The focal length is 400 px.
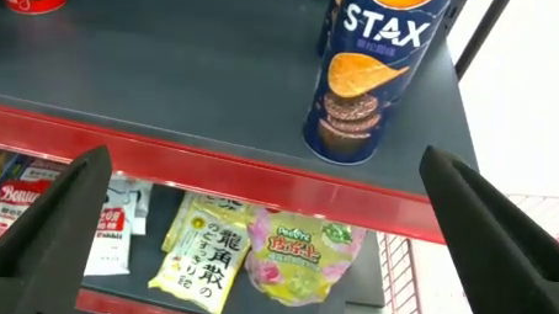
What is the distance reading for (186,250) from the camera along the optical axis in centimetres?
68.3

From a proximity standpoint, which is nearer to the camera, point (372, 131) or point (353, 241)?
point (372, 131)

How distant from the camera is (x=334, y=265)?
0.601 m

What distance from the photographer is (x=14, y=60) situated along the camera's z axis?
0.367 m

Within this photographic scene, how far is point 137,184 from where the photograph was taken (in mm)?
732

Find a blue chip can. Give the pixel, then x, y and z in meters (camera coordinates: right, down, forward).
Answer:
(389, 52), at (0.069, -0.066, 0.269)

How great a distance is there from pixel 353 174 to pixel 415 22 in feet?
0.427

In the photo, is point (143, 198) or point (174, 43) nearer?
point (174, 43)

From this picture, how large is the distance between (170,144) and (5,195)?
53.6cm

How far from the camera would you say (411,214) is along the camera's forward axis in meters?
0.349

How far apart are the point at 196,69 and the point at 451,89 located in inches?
10.57

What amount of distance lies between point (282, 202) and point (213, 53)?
18.5 cm

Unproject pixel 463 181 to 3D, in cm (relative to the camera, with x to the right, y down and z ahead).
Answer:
(4.8, 0.7, 11.3)

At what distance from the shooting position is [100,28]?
1.409 ft

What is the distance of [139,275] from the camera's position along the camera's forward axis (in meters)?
0.664

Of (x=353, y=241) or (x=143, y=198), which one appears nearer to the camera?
(x=353, y=241)

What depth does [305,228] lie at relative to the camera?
592 mm

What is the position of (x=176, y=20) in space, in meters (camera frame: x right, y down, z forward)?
(-0.122, -0.160, 0.467)
